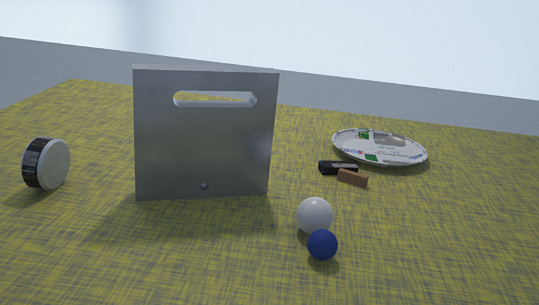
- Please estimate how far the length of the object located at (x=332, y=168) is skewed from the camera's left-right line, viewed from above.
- 11°
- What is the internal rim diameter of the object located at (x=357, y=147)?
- 20cm
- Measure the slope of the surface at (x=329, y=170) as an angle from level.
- 89°
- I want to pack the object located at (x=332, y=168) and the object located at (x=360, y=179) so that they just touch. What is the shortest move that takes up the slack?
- 1cm
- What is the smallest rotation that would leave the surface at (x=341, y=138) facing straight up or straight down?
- 33°
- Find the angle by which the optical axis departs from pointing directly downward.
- 67°
